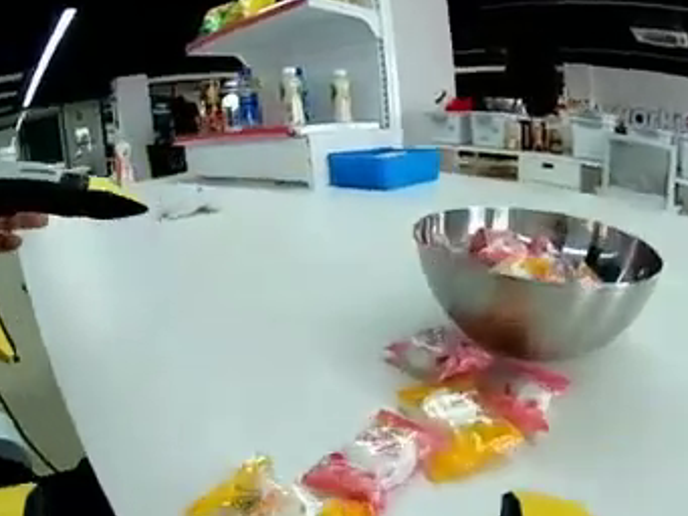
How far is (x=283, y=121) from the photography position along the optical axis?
1233 millimetres

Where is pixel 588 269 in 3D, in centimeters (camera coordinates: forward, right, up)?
(30.0, 19.6, -0.5)

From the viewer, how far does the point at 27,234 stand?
0.866 m

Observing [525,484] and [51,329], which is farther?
[51,329]

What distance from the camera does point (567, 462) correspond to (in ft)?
0.642

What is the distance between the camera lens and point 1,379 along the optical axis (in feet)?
4.846

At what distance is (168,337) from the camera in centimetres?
34.9

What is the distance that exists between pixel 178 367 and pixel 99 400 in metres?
0.068

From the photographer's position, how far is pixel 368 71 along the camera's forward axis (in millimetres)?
1253

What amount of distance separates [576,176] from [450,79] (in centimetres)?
172.1

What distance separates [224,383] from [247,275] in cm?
22.8

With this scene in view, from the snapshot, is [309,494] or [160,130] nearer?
[309,494]

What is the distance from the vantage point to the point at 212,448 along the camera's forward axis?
21.8 centimetres

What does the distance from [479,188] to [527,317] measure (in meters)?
0.877

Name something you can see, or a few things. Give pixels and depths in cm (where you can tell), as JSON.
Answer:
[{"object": "bowl", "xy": [539, 277]}, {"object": "packs", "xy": [376, 464], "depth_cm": 18.5}]

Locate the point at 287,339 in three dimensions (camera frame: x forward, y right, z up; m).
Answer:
(0.344, -0.046, -0.067)

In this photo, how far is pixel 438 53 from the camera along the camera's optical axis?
3.286m

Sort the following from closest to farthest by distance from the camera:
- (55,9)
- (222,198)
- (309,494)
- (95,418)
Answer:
(309,494) < (95,418) < (222,198) < (55,9)
